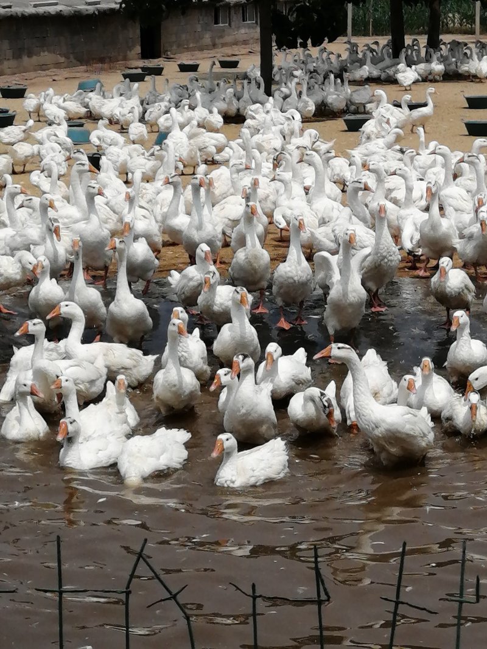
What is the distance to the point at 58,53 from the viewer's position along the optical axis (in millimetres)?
32719

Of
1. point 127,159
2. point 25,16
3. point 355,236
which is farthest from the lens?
point 25,16

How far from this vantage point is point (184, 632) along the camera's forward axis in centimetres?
545

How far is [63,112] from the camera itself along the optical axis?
2075 cm

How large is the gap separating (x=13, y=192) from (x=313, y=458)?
20.1ft

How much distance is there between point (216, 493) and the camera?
7035mm

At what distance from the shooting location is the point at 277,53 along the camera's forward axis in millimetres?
35719

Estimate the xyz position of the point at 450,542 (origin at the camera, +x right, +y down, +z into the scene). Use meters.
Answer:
(1.21, 1.28, 6.21)

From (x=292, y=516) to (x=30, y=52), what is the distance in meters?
27.7

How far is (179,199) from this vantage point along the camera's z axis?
483 inches

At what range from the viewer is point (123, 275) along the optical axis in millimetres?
9758

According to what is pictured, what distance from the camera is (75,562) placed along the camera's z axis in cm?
614

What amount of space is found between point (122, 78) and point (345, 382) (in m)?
24.0

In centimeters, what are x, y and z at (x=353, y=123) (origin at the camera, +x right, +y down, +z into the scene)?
(217, -394, 2072)

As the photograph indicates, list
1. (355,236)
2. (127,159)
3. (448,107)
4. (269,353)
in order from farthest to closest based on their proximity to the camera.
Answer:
1. (448,107)
2. (127,159)
3. (355,236)
4. (269,353)

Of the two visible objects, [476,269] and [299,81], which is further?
[299,81]

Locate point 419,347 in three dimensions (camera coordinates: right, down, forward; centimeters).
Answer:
(161, 21, 966)

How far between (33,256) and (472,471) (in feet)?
17.8

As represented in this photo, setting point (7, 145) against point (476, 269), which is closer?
point (476, 269)

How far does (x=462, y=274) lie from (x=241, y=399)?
3.12 meters

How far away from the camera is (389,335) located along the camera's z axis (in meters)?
9.98

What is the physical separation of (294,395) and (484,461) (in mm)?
1578

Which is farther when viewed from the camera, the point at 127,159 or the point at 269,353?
the point at 127,159
